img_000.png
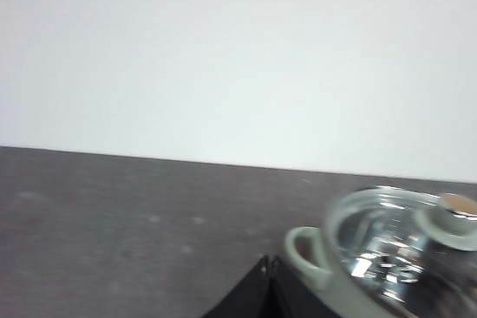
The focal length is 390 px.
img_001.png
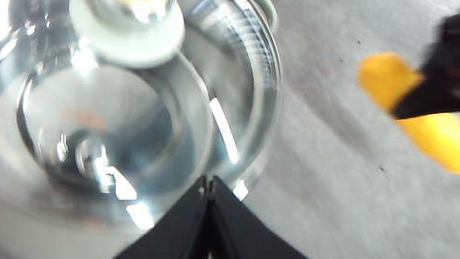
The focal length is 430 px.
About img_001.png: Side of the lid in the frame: left.
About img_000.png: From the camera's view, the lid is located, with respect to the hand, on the right.
